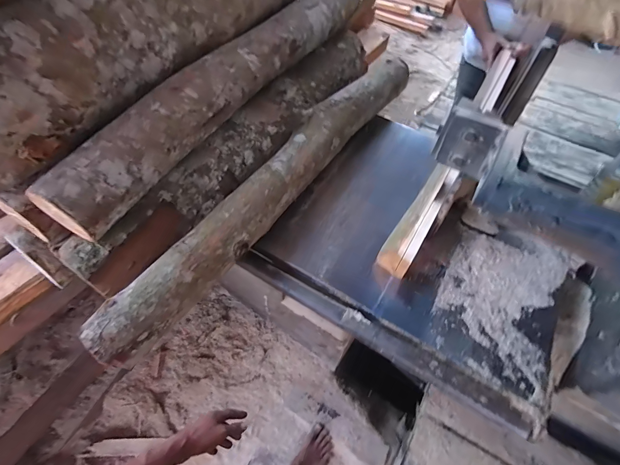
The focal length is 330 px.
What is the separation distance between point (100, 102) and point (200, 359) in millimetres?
1075

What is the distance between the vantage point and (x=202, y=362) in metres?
1.365

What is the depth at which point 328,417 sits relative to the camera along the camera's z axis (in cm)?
130.5

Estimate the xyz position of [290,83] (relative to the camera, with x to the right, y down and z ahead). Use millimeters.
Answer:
(-57, -440, 968)

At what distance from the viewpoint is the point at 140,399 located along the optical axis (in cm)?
128.1

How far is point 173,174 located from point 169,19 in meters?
0.321

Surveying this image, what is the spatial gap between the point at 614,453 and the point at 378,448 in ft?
2.335

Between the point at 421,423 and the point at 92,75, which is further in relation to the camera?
the point at 421,423

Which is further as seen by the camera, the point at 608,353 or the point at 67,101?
the point at 608,353

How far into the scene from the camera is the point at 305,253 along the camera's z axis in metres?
0.813

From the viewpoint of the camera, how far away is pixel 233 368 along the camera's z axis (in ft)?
4.454

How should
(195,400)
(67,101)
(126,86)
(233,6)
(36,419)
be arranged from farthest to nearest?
(195,400) > (36,419) > (233,6) > (126,86) > (67,101)

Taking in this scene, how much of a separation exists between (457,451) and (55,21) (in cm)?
119.8

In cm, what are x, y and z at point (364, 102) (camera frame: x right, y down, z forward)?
(15.8, -38.0, 95.8)

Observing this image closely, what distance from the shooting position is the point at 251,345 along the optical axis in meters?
1.400

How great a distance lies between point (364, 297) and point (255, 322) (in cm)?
80.7

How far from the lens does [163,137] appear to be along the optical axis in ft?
2.174

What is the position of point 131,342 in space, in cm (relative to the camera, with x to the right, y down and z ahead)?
(-31.0, 19.0, 57.0)

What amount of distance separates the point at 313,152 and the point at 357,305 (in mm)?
401

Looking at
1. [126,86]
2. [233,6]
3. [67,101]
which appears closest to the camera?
[67,101]

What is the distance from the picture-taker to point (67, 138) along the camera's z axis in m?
0.632

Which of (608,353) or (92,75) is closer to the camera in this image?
(92,75)

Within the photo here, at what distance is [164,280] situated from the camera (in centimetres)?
61.2
